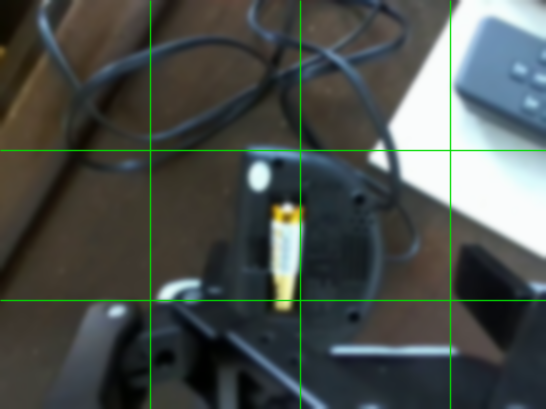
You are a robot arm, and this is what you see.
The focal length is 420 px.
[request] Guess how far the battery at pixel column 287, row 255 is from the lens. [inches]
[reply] 7.4 in
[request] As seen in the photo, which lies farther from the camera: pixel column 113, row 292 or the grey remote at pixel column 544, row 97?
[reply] pixel column 113, row 292
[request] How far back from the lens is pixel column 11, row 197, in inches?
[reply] 8.8 in
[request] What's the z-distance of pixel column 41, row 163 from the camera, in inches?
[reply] 8.9 in
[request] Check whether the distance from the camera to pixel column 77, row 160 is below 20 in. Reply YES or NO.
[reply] YES
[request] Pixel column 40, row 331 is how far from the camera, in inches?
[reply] 9.6 in
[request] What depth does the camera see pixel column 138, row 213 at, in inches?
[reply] 9.4 in
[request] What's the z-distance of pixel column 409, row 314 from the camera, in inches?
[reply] 8.9 in
